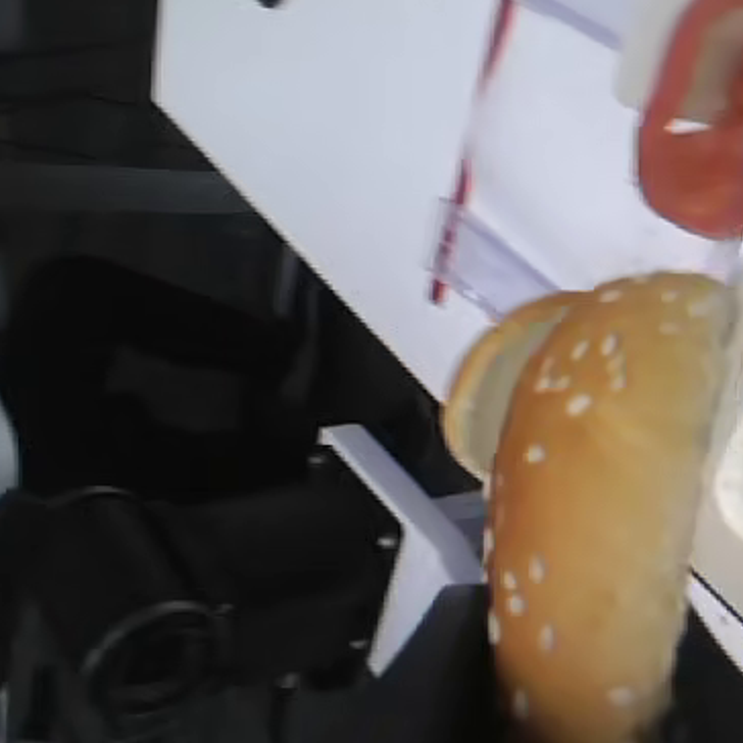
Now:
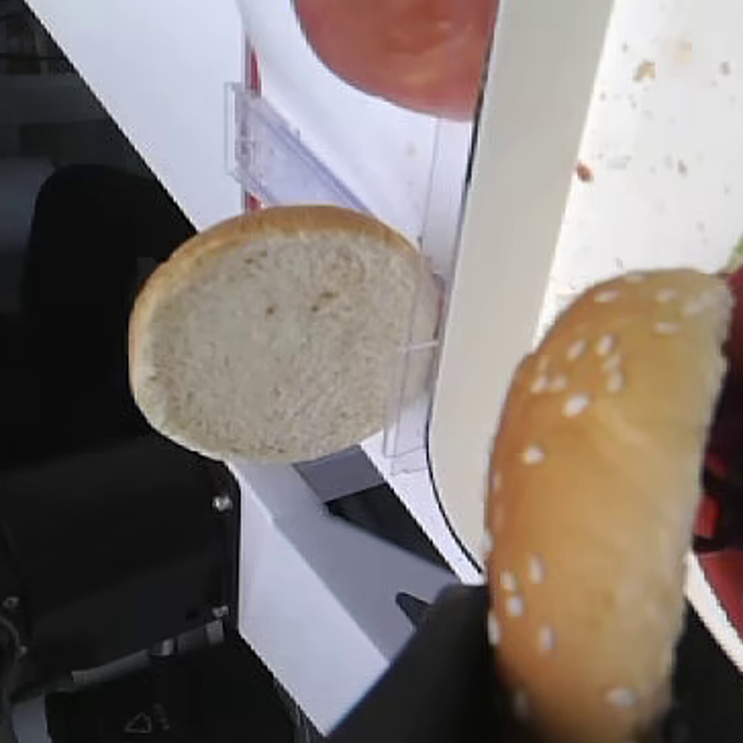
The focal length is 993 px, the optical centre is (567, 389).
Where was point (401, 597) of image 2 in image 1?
hidden
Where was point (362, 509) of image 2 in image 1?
hidden
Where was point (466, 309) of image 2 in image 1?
hidden
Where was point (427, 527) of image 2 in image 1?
hidden
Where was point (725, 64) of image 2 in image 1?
out of view
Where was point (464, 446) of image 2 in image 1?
hidden
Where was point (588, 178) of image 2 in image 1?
out of view
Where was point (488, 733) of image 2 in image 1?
on the gripper
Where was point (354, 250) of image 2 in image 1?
hidden
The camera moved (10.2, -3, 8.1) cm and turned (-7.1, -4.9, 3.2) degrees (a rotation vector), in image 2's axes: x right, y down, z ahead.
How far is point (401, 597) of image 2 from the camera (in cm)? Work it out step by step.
Match in image 1: hidden, so can't triangulate
Depth ~ 44.7 cm
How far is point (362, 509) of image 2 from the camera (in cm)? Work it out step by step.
Match in image 1: hidden, so can't triangulate
Depth ~ 44.5 cm
